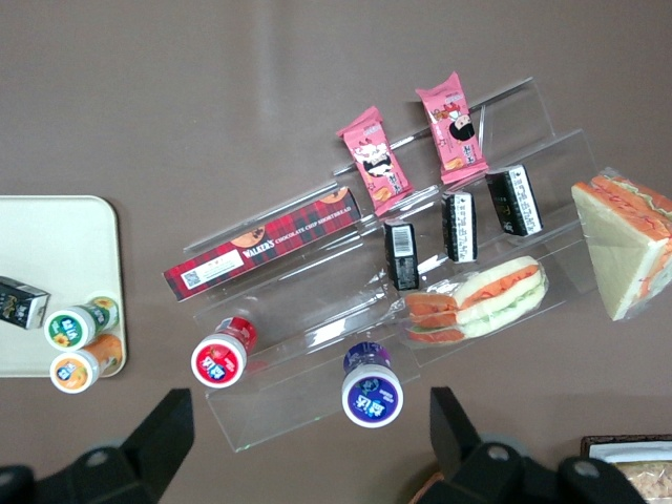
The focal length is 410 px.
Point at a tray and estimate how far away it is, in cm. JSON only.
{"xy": [59, 246], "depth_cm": 57.1}
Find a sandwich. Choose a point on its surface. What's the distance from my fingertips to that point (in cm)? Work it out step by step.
Where the fingertips would meet: pixel (315, 391), depth ≈ 15.5 cm
Sandwich: pixel (626, 217), depth ≈ 35.1 cm
Ahead = object depth − fingertip depth = 35.1 − 15.5 = 19.6 cm
Right of the fingertips ≈ 26.0 cm
Down from the fingertips ≈ -8.4 cm
Distance = √(ahead² + right² + down²) = √(19.6² + 26.0² + (-8.4)²) = 33.6 cm
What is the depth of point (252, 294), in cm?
57.7
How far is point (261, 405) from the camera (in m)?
0.60
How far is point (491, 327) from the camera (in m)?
0.35
